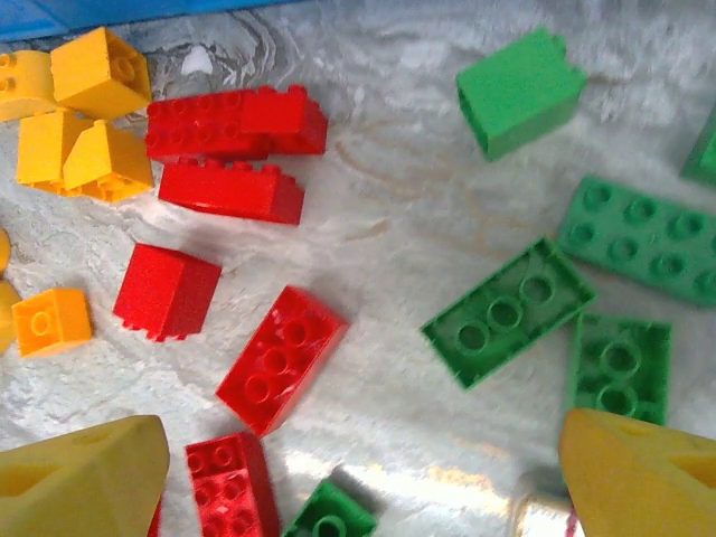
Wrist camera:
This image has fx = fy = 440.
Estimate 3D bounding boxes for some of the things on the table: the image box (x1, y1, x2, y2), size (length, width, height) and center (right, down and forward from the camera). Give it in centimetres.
green toy brick: [456, 28, 586, 161], [4.4, 3.4, 3.2], [6.8, -7.1, 18.6] cm
red toy brick: [158, 159, 304, 225], [6.5, 2.6, 3.2], [-6.1, -3.7, 22.1] cm
red toy brick: [241, 85, 328, 154], [3.3, 2.5, 3.1], [-3.4, -7.0, 21.6] cm
red toy brick: [216, 286, 348, 436], [6.6, 3.5, 2.3], [-3.3, 4.3, 20.9] cm
red toy brick: [113, 244, 222, 342], [4.3, 3.3, 3.2], [-9.6, 1.2, 22.6] cm
yellow toy brick: [64, 120, 153, 202], [3.4, 3.3, 3.2], [-13.8, -5.8, 24.5] cm

